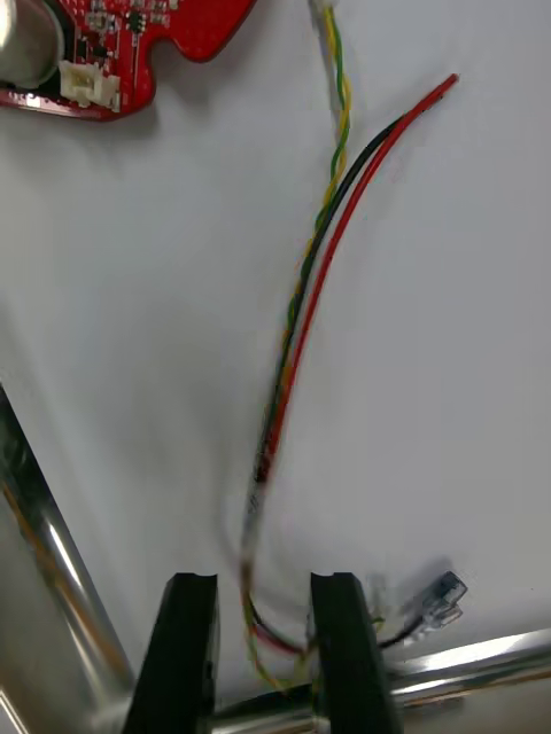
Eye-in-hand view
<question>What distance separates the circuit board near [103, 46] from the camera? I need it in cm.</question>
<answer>8.5 cm, roughly.</answer>
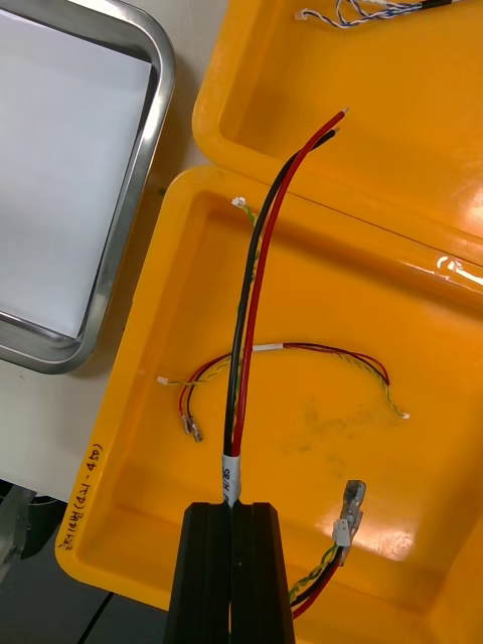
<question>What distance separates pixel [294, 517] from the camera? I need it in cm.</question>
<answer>34.4 cm, roughly.</answer>
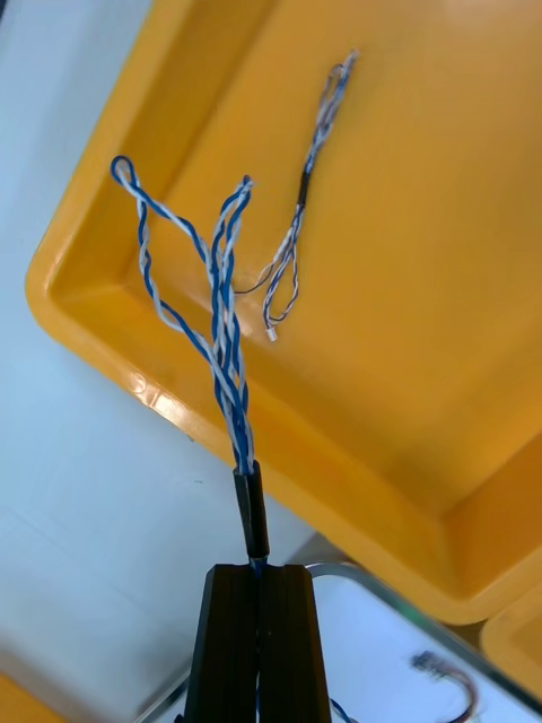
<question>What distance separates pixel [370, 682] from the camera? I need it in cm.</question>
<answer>34.9 cm, roughly.</answer>
